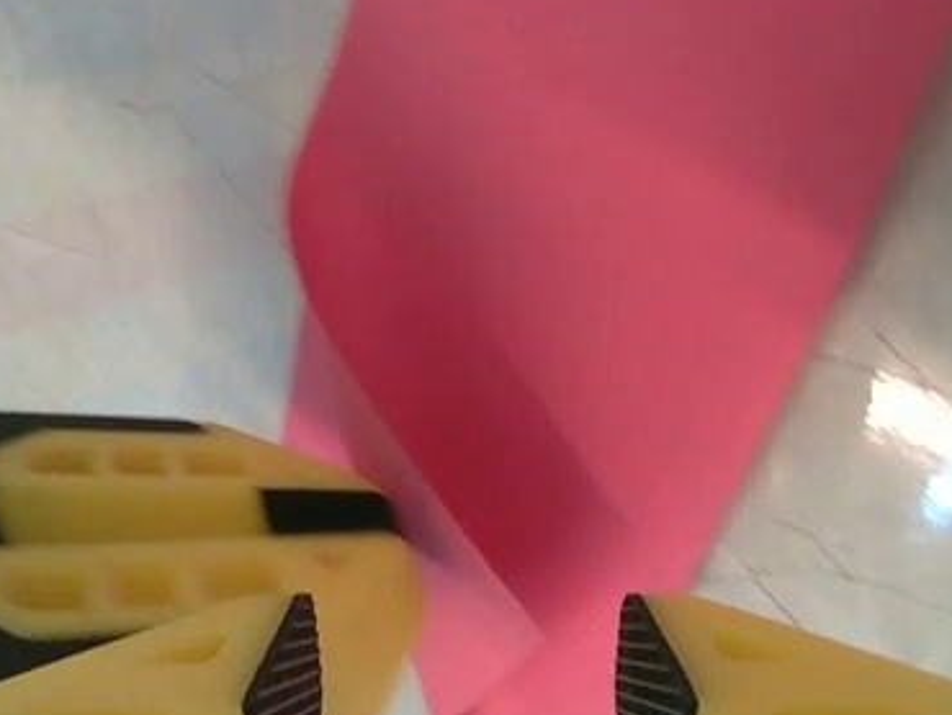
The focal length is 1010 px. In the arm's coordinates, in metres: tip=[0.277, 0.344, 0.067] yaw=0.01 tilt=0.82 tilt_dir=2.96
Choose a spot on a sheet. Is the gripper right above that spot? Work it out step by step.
Sheet: pixel (670, 106)
Going straight down, the gripper lands at: (778, 441)
Offset right in the picture ≈ -0.018 m
Offset up in the picture ≈ 0.041 m
Picture right, in the arm's axes = (cos(yaw), sin(yaw)) = (cos(0.01), sin(0.01)) = (1.000, 0.010)
Picture up, in the arm's axes = (-sin(yaw), cos(yaw)) = (-0.010, 1.000)
Move = offset right · picture right + offset up · picture up = -0.018 · (1.000, 0.010) + 0.041 · (-0.010, 1.000) = (-0.018, 0.041) m
Target = tip + move = (0.277, 0.344) + (-0.018, 0.041) = (0.259, 0.385) m
Length of the move = √((-0.018)² + 0.041²) = 0.045 m
Lined up (within 0.02 m)? 0.045 ≥ 0.02, so no
